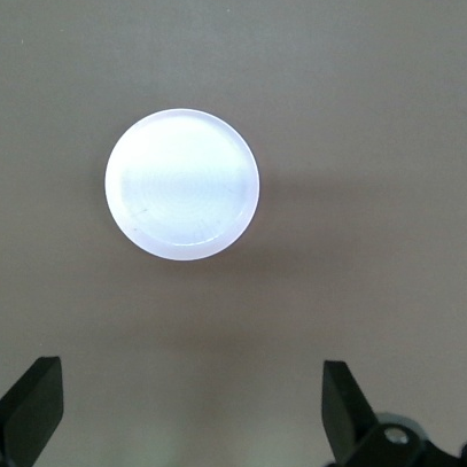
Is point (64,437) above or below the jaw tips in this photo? In the photo, point (64,437) is below the jaw tips.
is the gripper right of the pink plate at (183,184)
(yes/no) yes
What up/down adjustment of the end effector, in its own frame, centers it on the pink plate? Moving 0.046 m up aligns it.
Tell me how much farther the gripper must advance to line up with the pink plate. 0.394 m ahead.
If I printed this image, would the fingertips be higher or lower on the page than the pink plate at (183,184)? In the image, the fingertips appear lower than the pink plate at (183,184).
